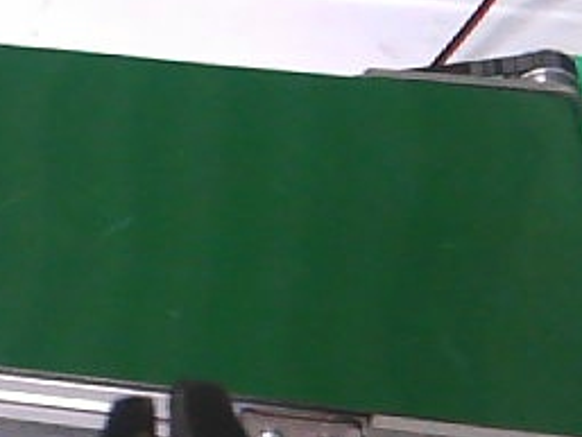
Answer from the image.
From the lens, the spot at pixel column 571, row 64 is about 403 mm away.
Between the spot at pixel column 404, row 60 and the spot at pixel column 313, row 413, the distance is 237 mm.
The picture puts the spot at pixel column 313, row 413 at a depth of 300 mm.
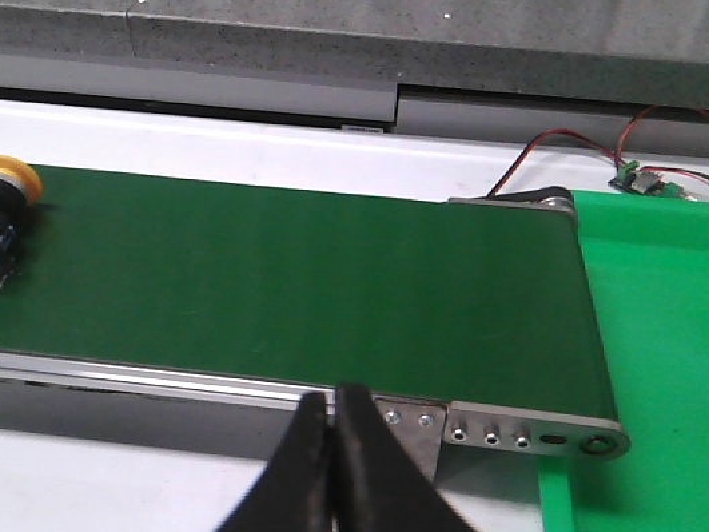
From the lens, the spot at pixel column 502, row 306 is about 336 mm away.
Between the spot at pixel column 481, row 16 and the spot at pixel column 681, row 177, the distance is 194 mm.
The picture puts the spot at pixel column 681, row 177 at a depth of 502 mm.
